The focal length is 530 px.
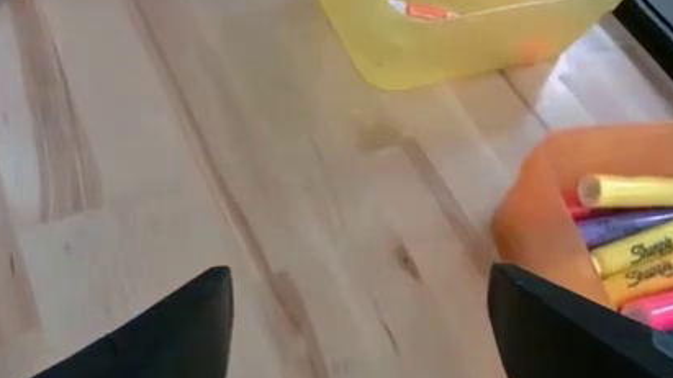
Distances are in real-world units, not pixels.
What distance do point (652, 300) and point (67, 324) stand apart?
0.901 ft

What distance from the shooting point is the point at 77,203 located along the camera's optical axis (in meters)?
0.257

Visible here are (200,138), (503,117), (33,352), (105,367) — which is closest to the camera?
(105,367)

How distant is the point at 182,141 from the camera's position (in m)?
0.288

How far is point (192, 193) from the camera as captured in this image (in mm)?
274

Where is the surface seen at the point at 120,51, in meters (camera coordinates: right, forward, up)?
(-0.127, 0.311, 0.081)

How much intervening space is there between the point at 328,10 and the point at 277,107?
8.8 cm

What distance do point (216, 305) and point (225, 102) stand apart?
9.14 inches

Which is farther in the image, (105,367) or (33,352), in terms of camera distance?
(33,352)

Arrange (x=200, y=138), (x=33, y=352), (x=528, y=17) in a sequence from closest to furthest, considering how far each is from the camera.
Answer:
(x=33, y=352), (x=200, y=138), (x=528, y=17)

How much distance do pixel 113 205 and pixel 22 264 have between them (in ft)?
0.159

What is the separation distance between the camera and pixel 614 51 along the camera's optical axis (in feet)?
1.348

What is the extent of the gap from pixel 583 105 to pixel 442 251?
0.168 metres

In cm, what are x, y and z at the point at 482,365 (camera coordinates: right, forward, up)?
(7.1, 26.1, -8.7)

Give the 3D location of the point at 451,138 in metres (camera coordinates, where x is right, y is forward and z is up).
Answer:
(0.070, 0.331, 0.031)

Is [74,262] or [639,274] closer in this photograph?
[74,262]

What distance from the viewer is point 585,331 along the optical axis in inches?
3.11

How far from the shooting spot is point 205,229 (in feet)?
0.869

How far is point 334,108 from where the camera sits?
1.062 feet

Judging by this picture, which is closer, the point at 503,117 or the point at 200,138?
the point at 200,138

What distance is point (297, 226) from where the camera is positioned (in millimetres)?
277

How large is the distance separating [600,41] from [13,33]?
404mm

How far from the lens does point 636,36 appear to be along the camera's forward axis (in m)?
0.423
